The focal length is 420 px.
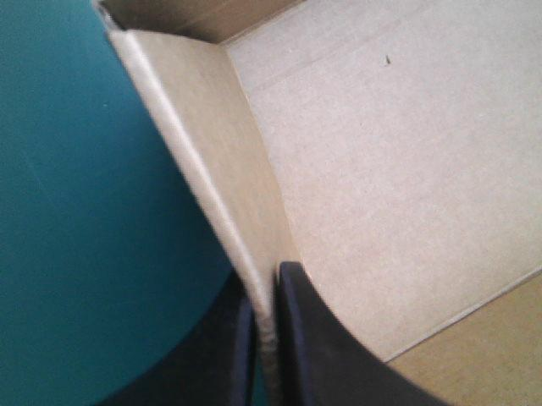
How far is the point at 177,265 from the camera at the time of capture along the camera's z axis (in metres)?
0.196

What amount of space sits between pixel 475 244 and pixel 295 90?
0.373ft

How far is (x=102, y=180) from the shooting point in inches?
7.30

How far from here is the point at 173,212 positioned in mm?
191

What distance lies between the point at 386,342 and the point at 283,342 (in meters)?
0.133

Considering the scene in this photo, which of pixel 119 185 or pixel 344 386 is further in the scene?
pixel 119 185

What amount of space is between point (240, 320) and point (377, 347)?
0.484 ft

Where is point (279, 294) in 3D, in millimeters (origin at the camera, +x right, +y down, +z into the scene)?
(3, 28, 103)

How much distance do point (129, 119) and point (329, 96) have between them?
87mm

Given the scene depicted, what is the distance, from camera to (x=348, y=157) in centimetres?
18.7

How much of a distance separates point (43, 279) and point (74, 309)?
19mm

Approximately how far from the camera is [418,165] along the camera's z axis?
0.191 m

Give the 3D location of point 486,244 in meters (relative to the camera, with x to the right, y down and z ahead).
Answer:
(0.105, 0.030, 0.203)

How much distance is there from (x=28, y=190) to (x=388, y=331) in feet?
0.586

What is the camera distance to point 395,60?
18.0cm

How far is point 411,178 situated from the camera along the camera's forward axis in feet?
0.629

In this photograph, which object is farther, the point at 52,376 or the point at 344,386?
the point at 52,376

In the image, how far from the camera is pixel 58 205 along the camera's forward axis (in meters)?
0.185

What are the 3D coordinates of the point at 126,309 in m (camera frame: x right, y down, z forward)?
(-0.066, 0.059, 0.197)

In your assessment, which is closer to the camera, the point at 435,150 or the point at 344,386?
the point at 344,386

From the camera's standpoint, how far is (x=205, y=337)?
0.079 m
